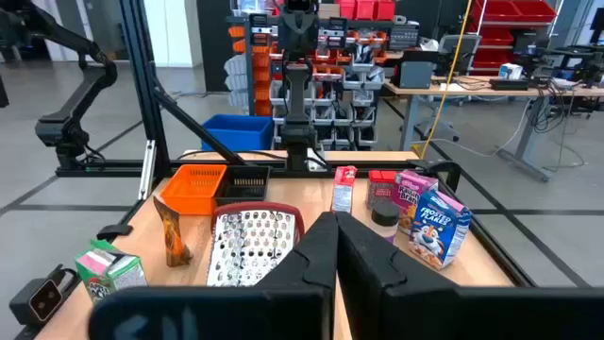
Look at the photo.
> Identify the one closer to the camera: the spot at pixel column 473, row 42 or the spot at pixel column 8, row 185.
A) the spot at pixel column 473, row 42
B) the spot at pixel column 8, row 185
B) the spot at pixel column 8, row 185
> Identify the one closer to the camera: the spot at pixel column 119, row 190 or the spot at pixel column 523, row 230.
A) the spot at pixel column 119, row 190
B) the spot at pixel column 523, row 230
B) the spot at pixel column 523, row 230
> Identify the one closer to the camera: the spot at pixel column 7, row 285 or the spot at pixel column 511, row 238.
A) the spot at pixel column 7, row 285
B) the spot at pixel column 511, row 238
A) the spot at pixel column 7, row 285
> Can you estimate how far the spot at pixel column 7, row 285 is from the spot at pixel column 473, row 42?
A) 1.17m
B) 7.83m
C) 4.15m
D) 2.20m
C) 4.15m
